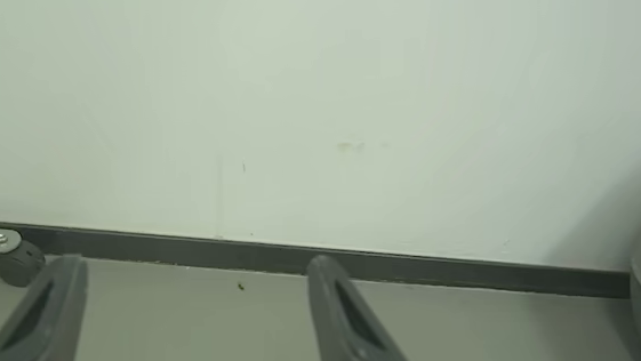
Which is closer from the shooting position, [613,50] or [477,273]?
[613,50]

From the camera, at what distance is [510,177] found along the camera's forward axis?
2.446 feet

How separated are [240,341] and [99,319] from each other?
0.18 meters

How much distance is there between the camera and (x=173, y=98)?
64.2 centimetres

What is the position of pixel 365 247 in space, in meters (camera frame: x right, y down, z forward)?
(0.060, 0.094, 0.787)

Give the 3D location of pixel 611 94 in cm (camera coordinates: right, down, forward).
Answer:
(31.2, -9.0, 69.6)

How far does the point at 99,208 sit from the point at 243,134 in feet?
0.73

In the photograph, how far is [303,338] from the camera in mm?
695

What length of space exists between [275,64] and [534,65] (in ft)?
0.90

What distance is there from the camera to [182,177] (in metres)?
0.70

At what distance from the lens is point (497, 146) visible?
28.36 inches

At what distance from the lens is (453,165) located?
0.73 meters

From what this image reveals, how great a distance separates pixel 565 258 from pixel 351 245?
0.950ft

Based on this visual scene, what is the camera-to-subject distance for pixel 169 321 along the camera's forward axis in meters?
0.67

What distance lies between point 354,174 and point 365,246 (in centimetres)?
11.9

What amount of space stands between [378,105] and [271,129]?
0.12 metres

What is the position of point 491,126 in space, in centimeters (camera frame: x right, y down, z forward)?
(19.2, -5.9, 70.5)

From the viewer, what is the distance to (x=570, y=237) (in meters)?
0.81

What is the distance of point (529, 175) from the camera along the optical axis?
74.6cm

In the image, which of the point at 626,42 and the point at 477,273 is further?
the point at 477,273
